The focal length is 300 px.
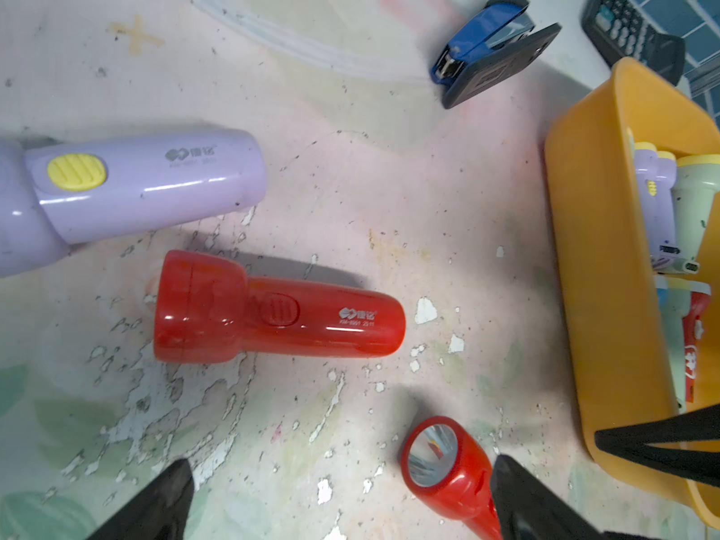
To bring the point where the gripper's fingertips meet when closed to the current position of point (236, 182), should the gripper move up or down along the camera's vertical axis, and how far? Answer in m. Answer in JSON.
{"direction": "up", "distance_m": 0.094}

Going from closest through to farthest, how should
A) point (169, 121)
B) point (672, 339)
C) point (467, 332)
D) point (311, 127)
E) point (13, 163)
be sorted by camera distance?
1. point (13, 163)
2. point (169, 121)
3. point (311, 127)
4. point (467, 332)
5. point (672, 339)

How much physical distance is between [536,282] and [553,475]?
151 millimetres

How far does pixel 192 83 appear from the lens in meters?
0.174

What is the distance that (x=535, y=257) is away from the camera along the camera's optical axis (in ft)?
0.965

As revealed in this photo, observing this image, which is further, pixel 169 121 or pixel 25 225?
pixel 169 121

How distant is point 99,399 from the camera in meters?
0.125

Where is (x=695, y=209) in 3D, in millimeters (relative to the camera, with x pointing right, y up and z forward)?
(364, 61, 359)

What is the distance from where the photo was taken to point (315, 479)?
0.526 feet

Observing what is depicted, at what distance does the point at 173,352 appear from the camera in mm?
113

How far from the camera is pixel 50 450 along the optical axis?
4.47 inches

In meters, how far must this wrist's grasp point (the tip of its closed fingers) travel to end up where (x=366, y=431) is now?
0.096

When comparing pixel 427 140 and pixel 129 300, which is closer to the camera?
pixel 129 300

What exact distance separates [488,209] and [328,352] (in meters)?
0.200

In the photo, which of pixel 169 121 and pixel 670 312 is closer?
pixel 169 121

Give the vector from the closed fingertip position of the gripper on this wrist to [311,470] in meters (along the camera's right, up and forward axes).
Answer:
(-0.021, -0.048, 0.068)

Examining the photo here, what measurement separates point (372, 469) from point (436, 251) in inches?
5.79

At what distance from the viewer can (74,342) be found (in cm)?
12.5

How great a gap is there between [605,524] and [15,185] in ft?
1.454

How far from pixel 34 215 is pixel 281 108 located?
0.140 m

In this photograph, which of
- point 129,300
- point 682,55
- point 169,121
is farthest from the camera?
point 682,55

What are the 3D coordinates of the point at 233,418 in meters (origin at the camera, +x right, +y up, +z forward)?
(-0.065, -0.071, 0.148)

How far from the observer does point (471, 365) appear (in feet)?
0.759

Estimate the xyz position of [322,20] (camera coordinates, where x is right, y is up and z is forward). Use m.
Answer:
(-0.028, 0.168, 0.229)

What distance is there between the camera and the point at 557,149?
1.018 ft

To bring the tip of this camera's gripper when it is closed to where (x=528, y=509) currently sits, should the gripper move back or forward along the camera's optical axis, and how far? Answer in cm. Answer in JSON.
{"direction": "back", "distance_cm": 1.9}
